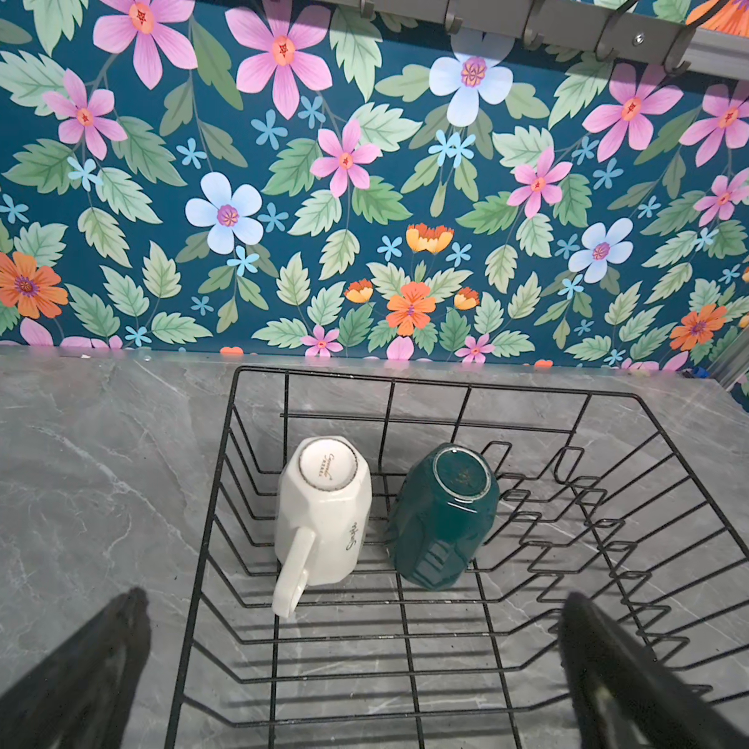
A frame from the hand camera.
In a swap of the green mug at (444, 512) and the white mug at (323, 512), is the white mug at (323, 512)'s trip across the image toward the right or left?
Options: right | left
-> right
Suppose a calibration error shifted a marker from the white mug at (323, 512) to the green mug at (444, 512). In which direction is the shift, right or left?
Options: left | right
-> right
